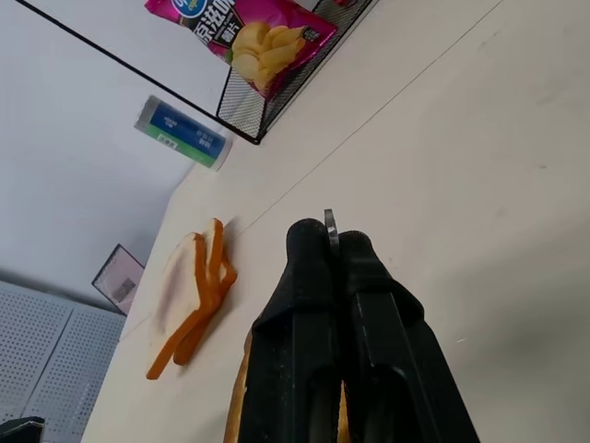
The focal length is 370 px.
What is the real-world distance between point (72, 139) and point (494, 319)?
0.945m

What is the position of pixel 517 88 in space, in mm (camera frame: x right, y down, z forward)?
(104, -61, 164)

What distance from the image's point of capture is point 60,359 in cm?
137.4

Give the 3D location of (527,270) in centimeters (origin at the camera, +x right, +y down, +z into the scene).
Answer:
(8.3, 1.7, 12.6)

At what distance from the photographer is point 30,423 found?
0.659ft

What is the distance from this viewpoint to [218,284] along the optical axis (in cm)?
34.0

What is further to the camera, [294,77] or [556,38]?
[294,77]

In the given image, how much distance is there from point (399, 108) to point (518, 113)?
0.293 feet

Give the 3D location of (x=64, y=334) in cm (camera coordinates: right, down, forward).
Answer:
(-89.0, 44.6, 141.9)

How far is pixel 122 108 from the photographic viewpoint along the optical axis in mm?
762

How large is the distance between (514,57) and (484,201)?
78 mm

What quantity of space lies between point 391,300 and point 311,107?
0.337m

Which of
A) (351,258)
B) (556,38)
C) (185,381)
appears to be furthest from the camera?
(185,381)

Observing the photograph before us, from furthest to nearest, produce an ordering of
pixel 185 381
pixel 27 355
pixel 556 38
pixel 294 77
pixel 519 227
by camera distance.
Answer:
pixel 27 355 > pixel 294 77 > pixel 185 381 > pixel 556 38 > pixel 519 227

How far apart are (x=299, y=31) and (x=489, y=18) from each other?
257mm

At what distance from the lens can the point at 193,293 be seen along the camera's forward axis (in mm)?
327

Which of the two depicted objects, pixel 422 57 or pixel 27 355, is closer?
pixel 422 57

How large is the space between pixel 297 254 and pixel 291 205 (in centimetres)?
22.9

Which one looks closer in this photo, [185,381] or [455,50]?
[455,50]

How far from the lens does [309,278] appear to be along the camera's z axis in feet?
0.241

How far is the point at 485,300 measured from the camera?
0.134 m

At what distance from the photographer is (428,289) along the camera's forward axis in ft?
0.516

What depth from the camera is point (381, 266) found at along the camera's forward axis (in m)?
0.078
